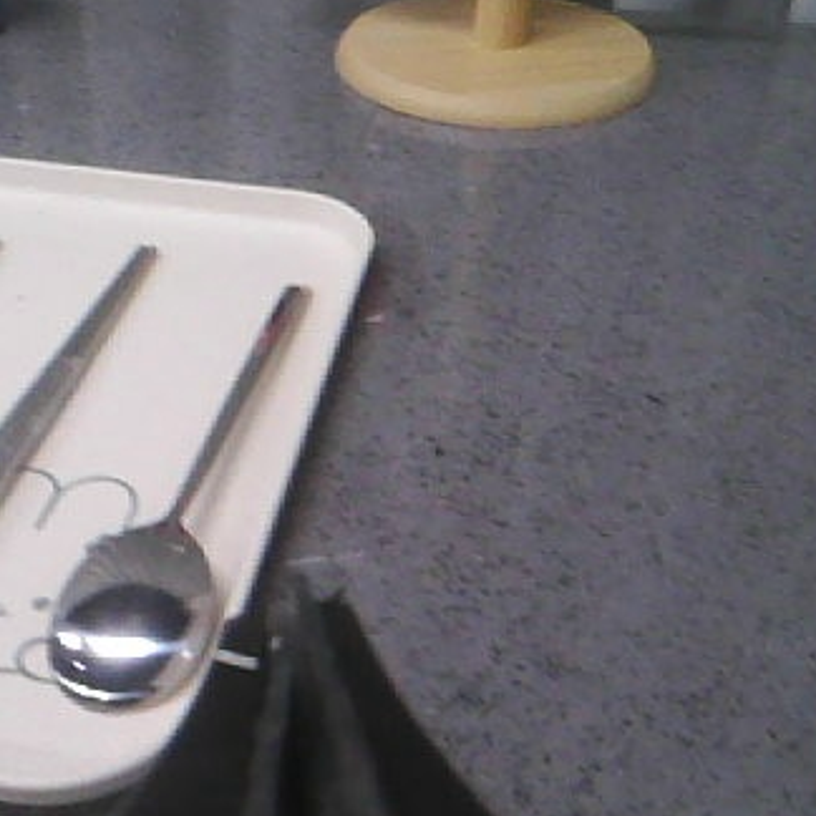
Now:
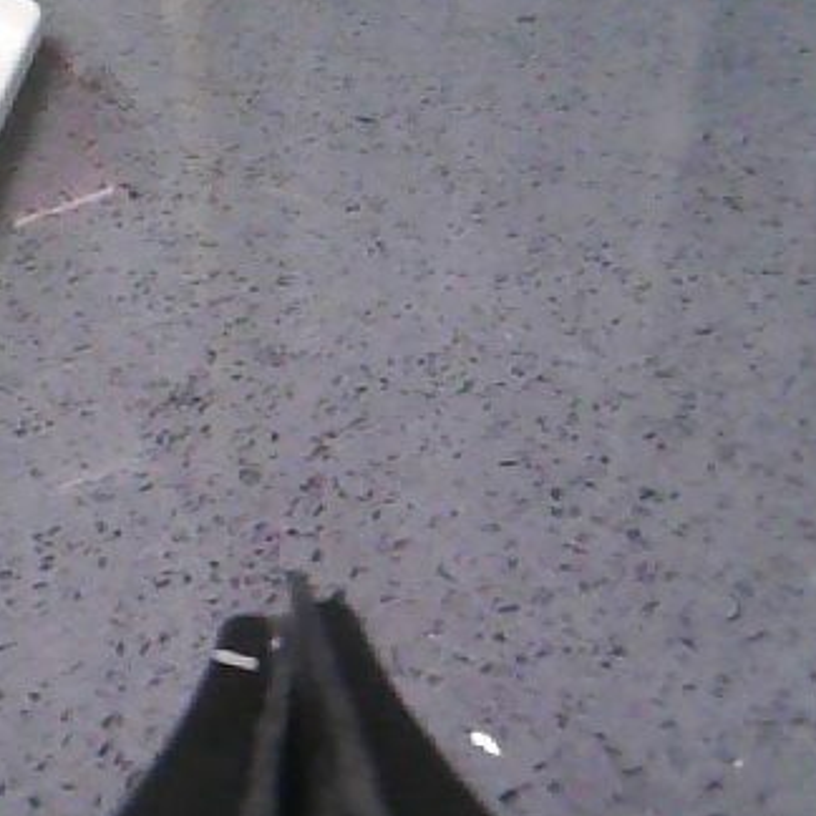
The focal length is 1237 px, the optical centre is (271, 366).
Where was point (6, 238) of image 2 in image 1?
[326, 481]
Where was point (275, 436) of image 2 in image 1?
[547, 758]
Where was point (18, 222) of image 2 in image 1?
[337, 465]
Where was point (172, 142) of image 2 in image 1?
[475, 395]
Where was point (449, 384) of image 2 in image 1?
[707, 733]
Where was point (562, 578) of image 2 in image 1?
out of view
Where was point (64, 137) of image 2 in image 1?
[380, 371]
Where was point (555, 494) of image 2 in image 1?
out of view
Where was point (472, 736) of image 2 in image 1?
out of view
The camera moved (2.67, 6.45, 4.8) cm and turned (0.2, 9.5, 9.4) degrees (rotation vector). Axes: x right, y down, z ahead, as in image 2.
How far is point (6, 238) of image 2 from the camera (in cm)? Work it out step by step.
In image 1: (326, 481)
Lens distortion: small
Corrected for the turn = (326, 481) rotated by (-0.2, -9.5, -9.4) degrees = (140, 492)
Parallax in y = 492 − 238 = 254 px
Pixels from centre = 492 − 366 = 126 px
Depth = (focal length × move down − pixels from centre × move ahead) ÷ parallax = (1237 × 6.45 − 126 × 4.8) ÷ 254 = (7978.65 − 604.8) ÷ 254 = 7373.85 ÷ 254 = 29.0 cm
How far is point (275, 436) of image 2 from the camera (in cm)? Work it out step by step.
In image 1: (547, 758)
Lens distortion: small
Corrected for the turn = (547, 758) rotated by (-0.2, -9.5, -9.4) degrees = (397, 720)
Parallax in y = 720 − 436 = 284 px
Pixels from centre = 720 − 366 = 354 px
Depth = (focal length × move down − pixels from centre × move ahead) ÷ parallax = (1237 × 6.45 − 354 × 4.8) ÷ 284 = (7978.65 − 1699.2) ÷ 284 = 6279.45 ÷ 284 = 22.1 cm
